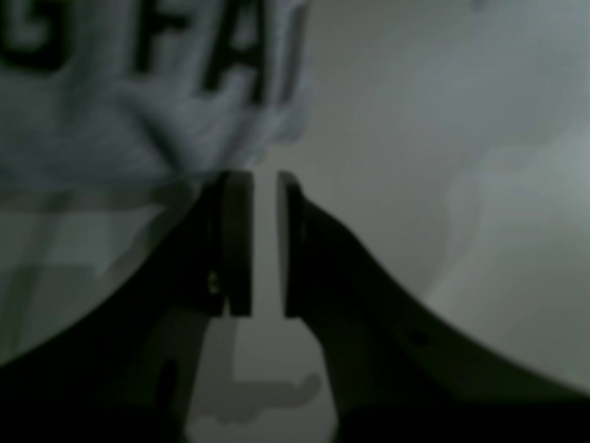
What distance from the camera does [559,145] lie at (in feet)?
0.460

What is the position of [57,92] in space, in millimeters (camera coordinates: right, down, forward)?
(-88, -48, 117)

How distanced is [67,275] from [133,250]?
0.032 m

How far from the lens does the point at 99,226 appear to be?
0.135 meters

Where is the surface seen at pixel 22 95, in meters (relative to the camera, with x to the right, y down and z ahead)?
(-0.102, -0.047, 0.116)

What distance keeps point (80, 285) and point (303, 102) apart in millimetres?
122

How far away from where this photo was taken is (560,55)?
5.27 inches

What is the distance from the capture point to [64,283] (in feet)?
0.455

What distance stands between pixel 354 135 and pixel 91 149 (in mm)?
101

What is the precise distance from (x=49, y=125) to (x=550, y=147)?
19.2cm

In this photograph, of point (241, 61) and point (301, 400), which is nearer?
point (241, 61)

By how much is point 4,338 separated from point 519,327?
231 millimetres

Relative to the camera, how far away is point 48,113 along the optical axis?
0.117 m

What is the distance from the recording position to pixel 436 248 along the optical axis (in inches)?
5.73

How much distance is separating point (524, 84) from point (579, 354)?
0.120 meters

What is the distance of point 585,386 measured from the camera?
163 mm

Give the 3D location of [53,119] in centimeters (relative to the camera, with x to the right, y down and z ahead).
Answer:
(-9.0, -3.8, 11.7)

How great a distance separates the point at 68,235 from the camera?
0.135 metres

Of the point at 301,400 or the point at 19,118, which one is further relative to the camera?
the point at 301,400

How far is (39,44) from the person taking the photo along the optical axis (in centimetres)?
11.5
